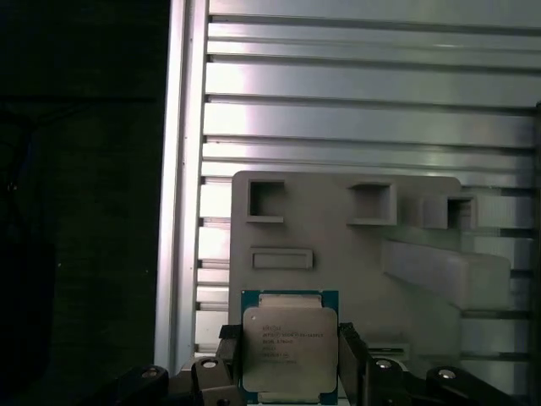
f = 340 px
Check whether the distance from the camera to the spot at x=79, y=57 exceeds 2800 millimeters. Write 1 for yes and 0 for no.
0
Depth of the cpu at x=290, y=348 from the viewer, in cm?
The z-distance from the camera to the cpu at x=290, y=348 is 14.9 centimeters.
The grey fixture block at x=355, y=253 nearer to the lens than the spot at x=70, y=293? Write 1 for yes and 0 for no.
1
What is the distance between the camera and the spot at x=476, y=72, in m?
Along the camera's viewing axis, the spot at x=476, y=72 is 0.328 meters out.
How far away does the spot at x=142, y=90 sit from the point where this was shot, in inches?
From where the picture was taken, the spot at x=142, y=90 is about 46.2 inches away.
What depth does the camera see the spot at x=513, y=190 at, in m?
The estimated depth of the spot at x=513, y=190 from the camera is 0.325 meters.
